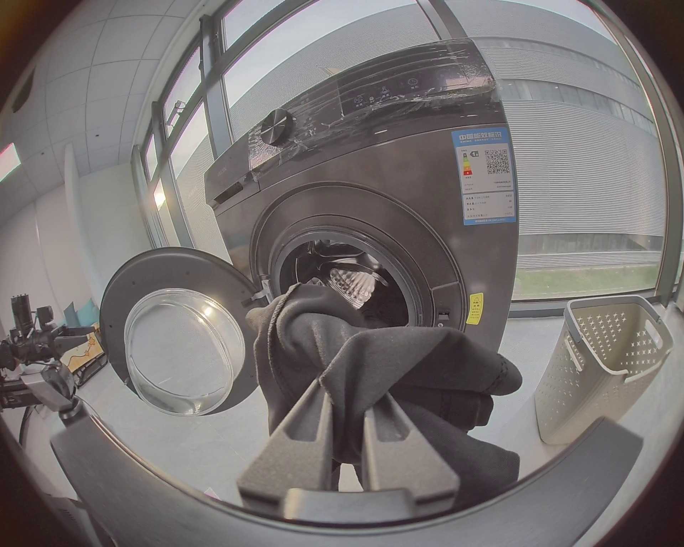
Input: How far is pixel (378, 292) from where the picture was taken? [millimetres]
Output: 613 mm
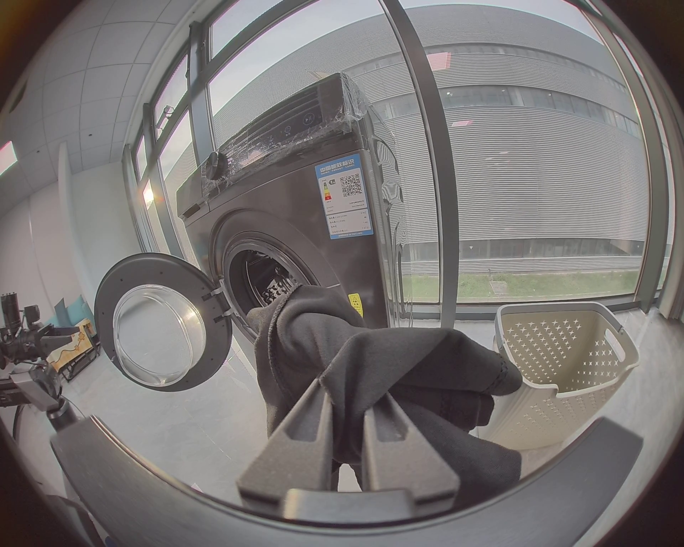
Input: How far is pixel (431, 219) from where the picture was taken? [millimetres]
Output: 744 mm
